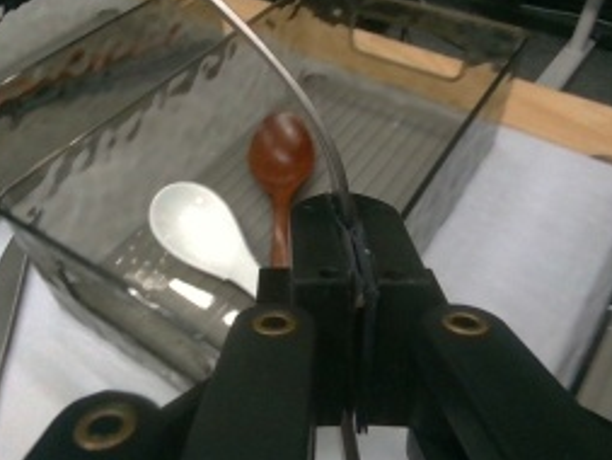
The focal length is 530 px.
Need depth of the surface at (x=405, y=122) from the camera.
36.9 centimeters

I want to know how far the surface at (x=180, y=61) is from the camera.
39.4 centimeters

Need the closer of the surface at (x=216, y=303) and the surface at (x=107, y=25) to the camera.
the surface at (x=216, y=303)

Am I right that the surface at (x=97, y=78) is closer to the camera than the surface at (x=238, y=456), or not?
no

Please give distance of the surface at (x=97, y=78) from the surface at (x=238, y=456).
33.3 centimeters

Give me the range from the camera to the surface at (x=380, y=185).
32.8 centimeters

Give the 3D distance separating the surface at (x=216, y=303) and the surface at (x=107, y=25).
19.0 centimeters

Length of the straight line joining the surface at (x=405, y=122) and the surface at (x=380, y=185)?
6.7 centimeters

